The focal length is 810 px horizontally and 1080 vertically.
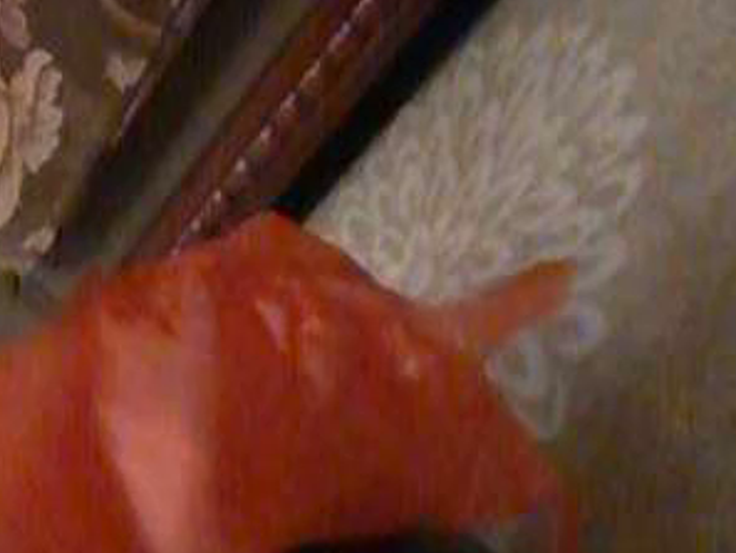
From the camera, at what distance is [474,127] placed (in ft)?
2.689

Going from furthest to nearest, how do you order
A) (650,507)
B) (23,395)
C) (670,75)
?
(670,75), (650,507), (23,395)

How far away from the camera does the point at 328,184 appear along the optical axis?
1006 mm

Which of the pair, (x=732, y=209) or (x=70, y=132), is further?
(x=70, y=132)

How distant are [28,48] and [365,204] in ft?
1.245

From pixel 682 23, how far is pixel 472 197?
206mm

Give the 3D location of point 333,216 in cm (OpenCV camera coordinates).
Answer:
(-4.4, -5.2, 95.5)

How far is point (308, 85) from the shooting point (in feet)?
2.765

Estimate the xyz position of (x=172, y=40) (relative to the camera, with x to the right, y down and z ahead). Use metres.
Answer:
(-0.181, -0.162, 0.729)

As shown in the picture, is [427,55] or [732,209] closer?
[732,209]

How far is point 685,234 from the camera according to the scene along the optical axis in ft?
1.873

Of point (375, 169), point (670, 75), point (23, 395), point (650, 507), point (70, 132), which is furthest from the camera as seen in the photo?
point (375, 169)

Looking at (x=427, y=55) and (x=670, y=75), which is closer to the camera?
(x=670, y=75)

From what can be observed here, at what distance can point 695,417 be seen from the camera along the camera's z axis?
0.503 metres

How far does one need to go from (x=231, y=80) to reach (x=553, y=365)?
419 mm

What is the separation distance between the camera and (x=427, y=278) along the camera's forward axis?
0.766 metres

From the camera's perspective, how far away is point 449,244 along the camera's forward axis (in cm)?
76.4

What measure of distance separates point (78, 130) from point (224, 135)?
17.0 centimetres

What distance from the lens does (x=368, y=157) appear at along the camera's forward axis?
37.80 inches

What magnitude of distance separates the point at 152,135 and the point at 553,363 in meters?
0.475

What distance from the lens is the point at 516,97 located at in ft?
2.580

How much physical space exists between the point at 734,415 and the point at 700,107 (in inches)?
7.68

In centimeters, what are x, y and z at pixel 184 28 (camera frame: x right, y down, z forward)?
(-16.8, -16.8, 72.5)
